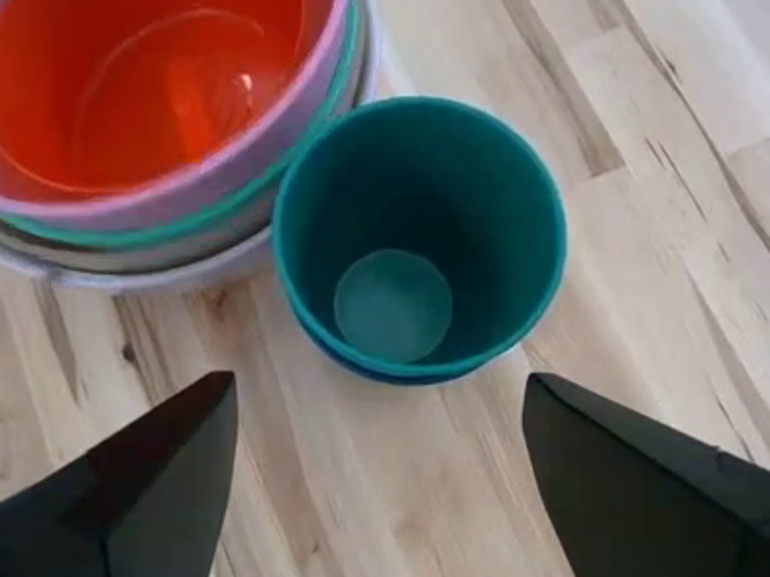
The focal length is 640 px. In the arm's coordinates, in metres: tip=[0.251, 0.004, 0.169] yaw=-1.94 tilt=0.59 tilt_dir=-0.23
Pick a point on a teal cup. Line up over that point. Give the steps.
Teal cup: pixel (423, 238)
Where the gripper would land: (387, 432)
Offset right in the picture ≈ 0.016 m
Offset up in the picture ≈ 0.080 m
Picture right, in the arm's axes = (cos(yaw), sin(yaw)) = (cos(-1.94), sin(-1.94)) = (-0.361, -0.933)
Picture up, in the arm's axes = (-sin(yaw), cos(yaw)) = (0.933, -0.361)
Move = offset right × picture right + offset up × picture up = 0.016 × (-0.361, -0.933) + 0.080 × (0.933, -0.361) = (0.069, -0.044) m
Target = tip + move = (0.251, 0.004) + (0.069, -0.044) = (0.320, -0.040) m
Distance to move = √(0.069² + (-0.044)²) = 0.082 m
Lined up before the move (within 0.02 m)? 0.082 ≥ 0.02, so no
